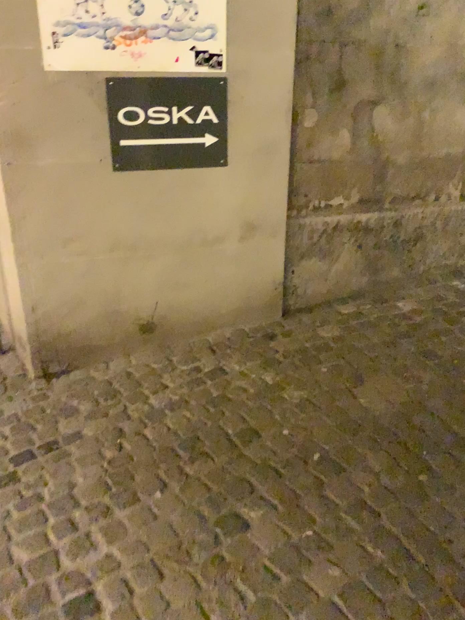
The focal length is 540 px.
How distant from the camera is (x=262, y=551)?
1.61 m

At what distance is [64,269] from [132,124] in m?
0.76

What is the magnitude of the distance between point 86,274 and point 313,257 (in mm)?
1273

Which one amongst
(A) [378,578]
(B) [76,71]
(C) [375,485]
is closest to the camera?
(A) [378,578]

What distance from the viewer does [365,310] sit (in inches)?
123

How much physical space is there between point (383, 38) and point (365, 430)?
6.51ft

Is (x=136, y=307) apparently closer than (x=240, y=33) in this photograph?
No

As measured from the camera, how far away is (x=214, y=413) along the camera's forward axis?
232 cm

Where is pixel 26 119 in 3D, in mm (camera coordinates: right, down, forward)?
(-876, -812, 2261)

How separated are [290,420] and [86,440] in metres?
0.84

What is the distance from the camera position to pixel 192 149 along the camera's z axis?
2.54 m

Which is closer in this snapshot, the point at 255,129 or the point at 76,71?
the point at 76,71

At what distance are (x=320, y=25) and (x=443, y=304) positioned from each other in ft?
5.42

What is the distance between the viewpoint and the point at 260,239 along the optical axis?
285 centimetres

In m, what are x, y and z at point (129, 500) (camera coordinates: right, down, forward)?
(-0.35, 0.66, 1.84)

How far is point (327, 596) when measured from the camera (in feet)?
4.76

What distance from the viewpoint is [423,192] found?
3.16m

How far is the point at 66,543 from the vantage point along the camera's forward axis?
1.68 meters

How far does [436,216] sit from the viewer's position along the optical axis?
3.24m

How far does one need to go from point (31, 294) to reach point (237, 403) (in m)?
1.11

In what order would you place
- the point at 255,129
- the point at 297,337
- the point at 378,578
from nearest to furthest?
the point at 378,578
the point at 255,129
the point at 297,337

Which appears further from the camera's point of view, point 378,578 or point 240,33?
point 240,33

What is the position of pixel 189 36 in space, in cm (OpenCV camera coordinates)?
(-19, -121, 235)
